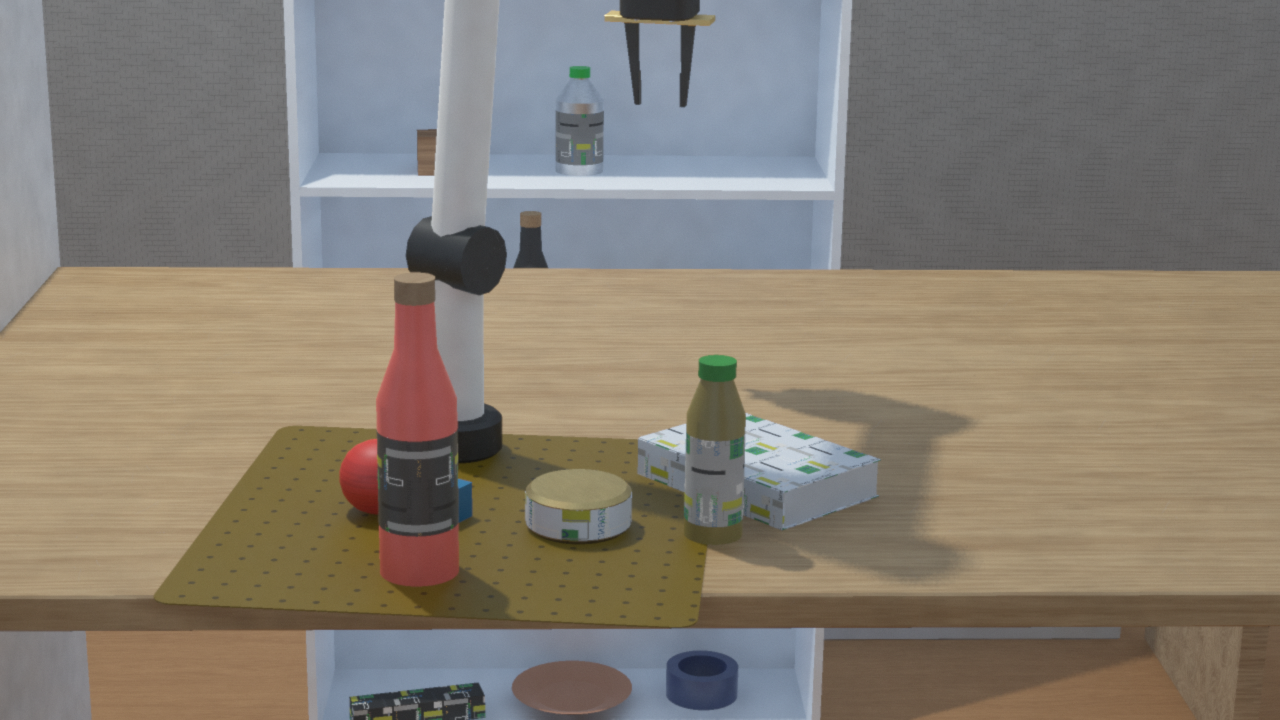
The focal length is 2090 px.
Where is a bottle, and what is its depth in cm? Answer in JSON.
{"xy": [715, 455], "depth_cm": 163.1}
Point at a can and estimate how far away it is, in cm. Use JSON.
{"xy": [578, 506], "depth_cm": 163.8}
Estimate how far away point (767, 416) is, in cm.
196.1
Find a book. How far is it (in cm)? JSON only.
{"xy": [775, 472], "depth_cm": 171.7}
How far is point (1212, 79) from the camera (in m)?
4.675
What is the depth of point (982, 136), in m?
4.696
